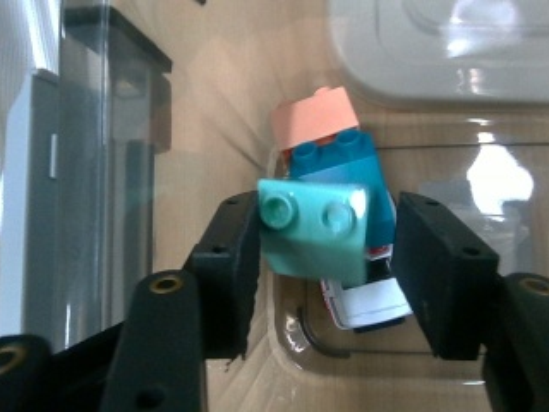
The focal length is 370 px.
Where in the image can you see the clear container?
(530,172)

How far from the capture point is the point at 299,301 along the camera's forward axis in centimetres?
18.3

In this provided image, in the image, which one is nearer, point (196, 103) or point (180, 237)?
point (196, 103)

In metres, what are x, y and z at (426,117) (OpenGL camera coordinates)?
(0.075, 0.044, -0.180)

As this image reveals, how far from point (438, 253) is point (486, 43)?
151 mm

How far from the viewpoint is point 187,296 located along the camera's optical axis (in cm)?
6.5

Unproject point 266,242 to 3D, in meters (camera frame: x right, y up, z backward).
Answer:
(-0.002, -0.011, -0.112)

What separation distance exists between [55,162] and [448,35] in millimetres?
178

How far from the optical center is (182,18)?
3.47 inches

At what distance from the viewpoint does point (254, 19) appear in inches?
7.71

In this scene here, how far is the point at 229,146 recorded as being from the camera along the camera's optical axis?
143mm

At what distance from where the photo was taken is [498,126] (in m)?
0.175

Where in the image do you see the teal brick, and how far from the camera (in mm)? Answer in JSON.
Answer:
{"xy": [314, 229], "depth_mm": 122}

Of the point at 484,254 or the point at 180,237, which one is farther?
the point at 180,237

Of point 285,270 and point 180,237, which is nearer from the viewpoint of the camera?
point 285,270

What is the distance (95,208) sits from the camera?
0.254 ft

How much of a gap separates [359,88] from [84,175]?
14.2cm

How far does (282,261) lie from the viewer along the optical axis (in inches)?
4.65

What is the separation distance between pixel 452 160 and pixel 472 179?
0.013 meters
